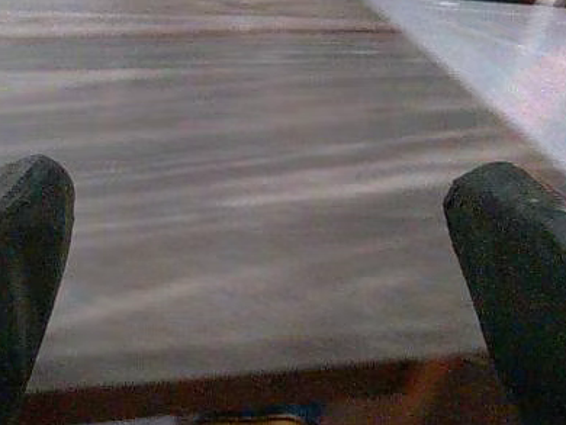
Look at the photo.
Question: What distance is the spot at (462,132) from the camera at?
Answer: 26 cm.

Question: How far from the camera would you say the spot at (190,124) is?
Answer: 23 cm.

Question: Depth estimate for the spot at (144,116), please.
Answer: 22 cm.

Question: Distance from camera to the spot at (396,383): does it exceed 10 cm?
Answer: Yes.

